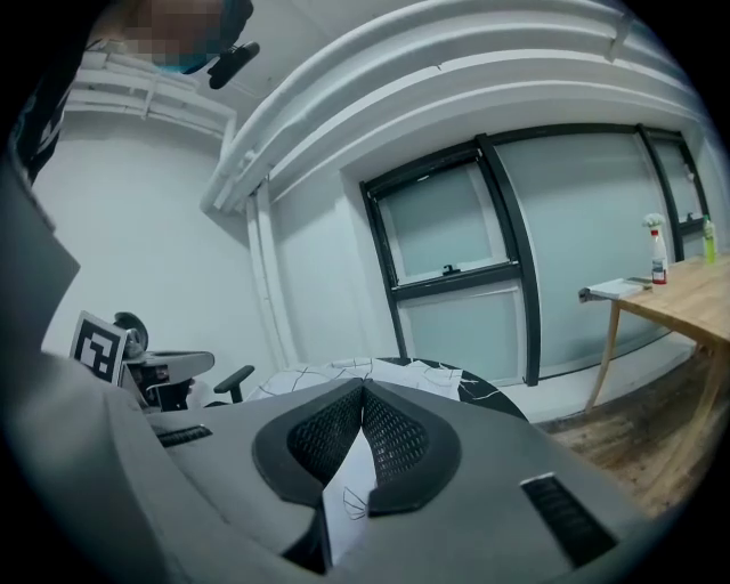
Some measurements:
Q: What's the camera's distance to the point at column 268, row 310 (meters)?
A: Roughly 1.161 meters
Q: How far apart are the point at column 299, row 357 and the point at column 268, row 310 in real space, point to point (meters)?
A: Roughly 0.419 meters
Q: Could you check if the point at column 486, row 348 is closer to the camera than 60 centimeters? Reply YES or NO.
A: NO
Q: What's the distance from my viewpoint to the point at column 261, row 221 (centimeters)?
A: Roughly 110.4 centimeters
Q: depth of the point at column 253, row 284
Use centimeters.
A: Roughly 139.3 centimeters
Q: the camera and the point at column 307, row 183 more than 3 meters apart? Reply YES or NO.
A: NO
